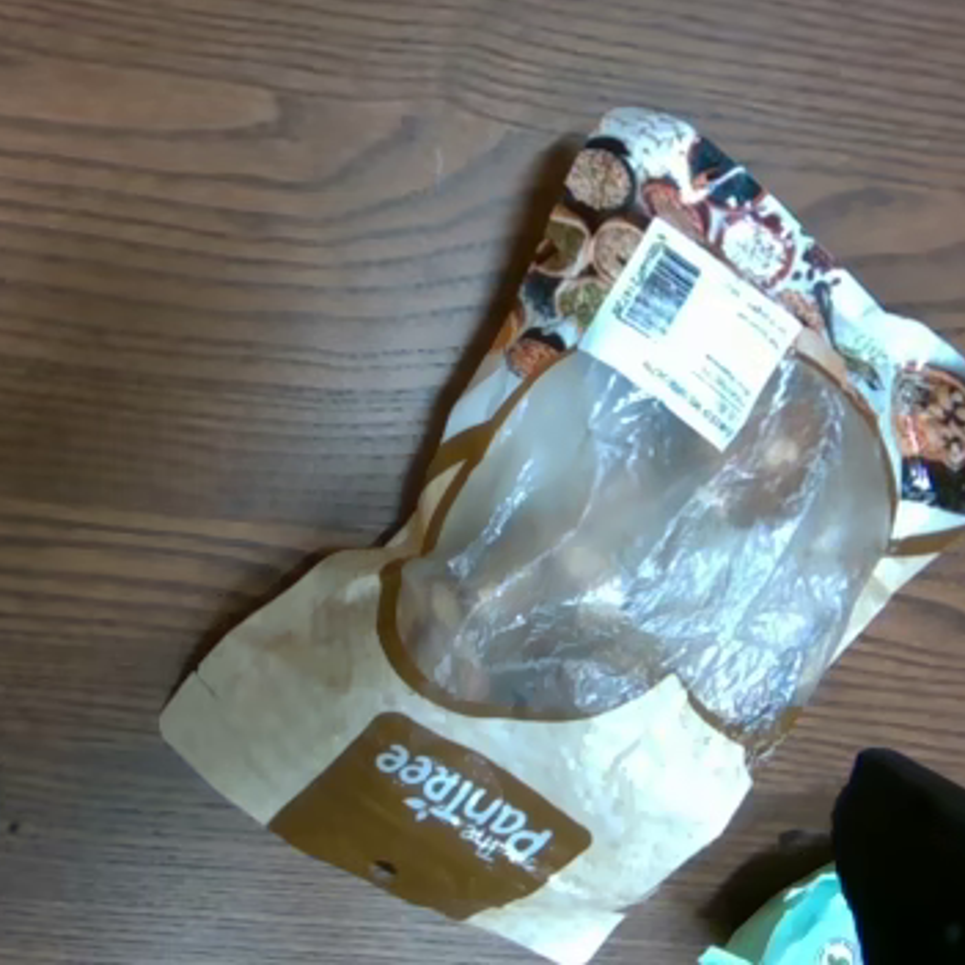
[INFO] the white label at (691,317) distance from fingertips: 15.7 centimeters
